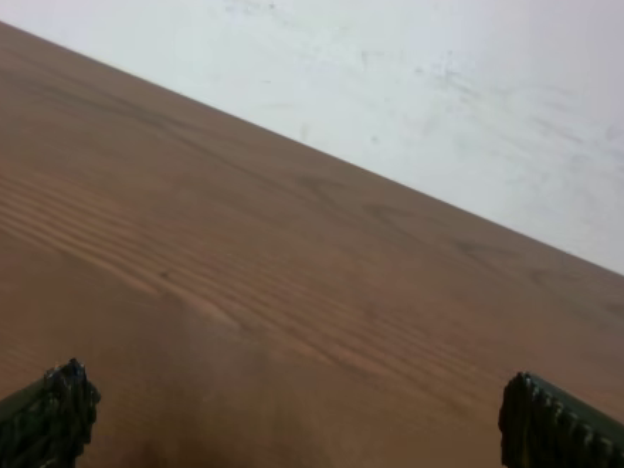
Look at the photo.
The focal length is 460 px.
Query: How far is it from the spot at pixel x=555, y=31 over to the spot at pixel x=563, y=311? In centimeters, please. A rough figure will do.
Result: I get 30 centimeters.
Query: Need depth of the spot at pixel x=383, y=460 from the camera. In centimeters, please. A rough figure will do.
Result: Somewhere near 28 centimeters.
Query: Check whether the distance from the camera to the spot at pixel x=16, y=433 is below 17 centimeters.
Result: yes
